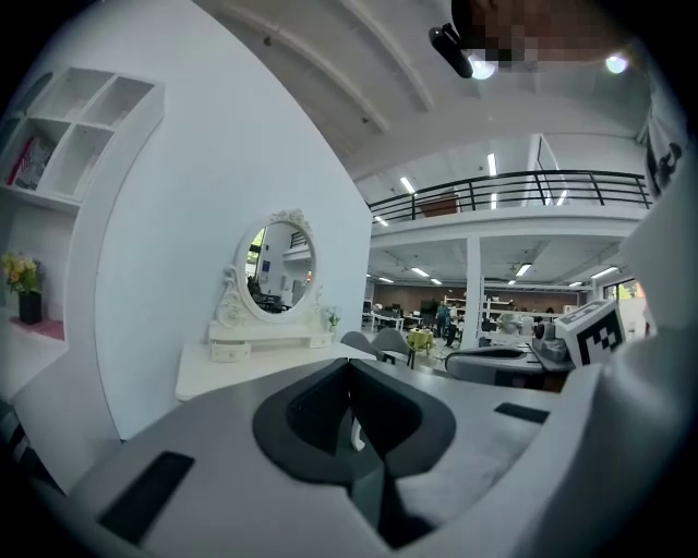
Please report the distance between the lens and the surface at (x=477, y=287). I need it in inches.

88.5

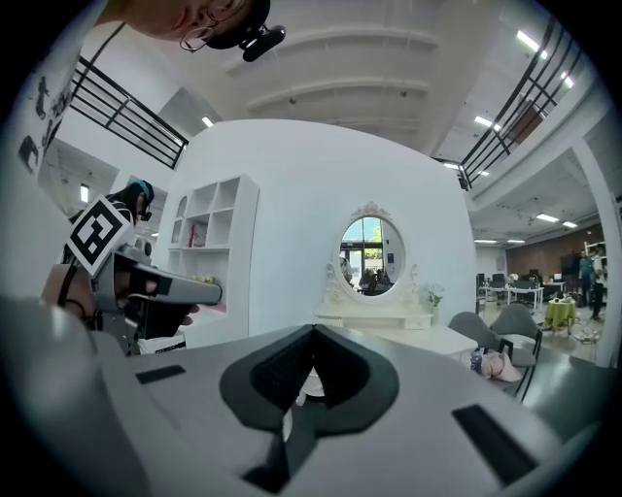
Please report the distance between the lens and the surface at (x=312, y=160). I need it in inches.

49.3

